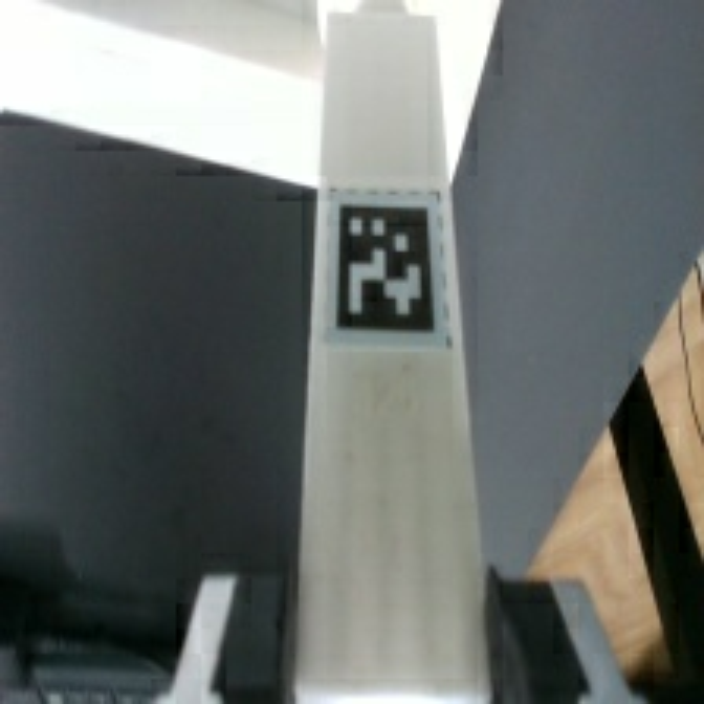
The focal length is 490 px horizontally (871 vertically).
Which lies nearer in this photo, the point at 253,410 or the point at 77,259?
the point at 77,259

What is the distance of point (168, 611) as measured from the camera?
1.383 feet

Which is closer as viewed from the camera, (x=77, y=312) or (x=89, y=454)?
(x=77, y=312)

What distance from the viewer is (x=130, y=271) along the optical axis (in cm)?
25.9

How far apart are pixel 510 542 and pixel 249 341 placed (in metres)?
0.24

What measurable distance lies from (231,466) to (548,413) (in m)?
0.21

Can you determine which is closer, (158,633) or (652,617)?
(158,633)

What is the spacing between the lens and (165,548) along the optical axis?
1.238 ft

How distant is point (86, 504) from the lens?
346 mm

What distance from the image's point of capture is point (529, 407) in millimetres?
330

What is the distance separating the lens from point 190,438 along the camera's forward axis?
0.32 meters

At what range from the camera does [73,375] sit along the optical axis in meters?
0.29

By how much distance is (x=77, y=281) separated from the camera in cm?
25.9

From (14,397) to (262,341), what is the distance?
150mm

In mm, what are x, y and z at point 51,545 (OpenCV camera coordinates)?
(-224, 82, 366)

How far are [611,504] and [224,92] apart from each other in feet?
6.50

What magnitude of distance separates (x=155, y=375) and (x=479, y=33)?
0.694 ft

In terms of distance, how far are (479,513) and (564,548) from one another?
179.3 centimetres

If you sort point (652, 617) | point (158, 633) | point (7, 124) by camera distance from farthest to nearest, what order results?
point (652, 617) > point (158, 633) > point (7, 124)

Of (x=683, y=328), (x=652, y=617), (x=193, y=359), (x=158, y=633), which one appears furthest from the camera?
(x=652, y=617)

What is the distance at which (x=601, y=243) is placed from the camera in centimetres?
27.1

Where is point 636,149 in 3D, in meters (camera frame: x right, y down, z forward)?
(0.138, -0.055, 0.245)

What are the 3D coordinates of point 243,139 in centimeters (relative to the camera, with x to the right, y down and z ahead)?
(-4.4, -4.5, 19.4)
